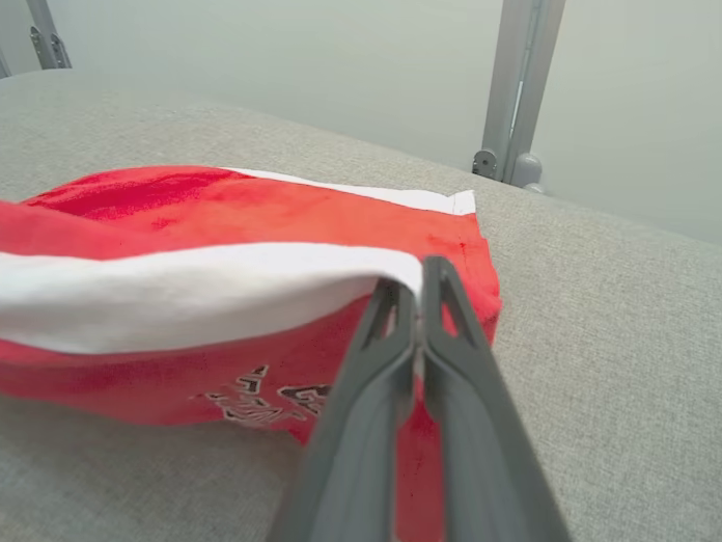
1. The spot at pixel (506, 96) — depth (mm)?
664 mm
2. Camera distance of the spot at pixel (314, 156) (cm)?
46.3 cm
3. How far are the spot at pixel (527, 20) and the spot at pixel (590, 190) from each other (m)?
0.249 m
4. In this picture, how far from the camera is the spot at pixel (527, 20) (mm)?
591 mm
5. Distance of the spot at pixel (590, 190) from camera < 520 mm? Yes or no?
no
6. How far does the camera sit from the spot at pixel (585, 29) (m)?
0.570 m
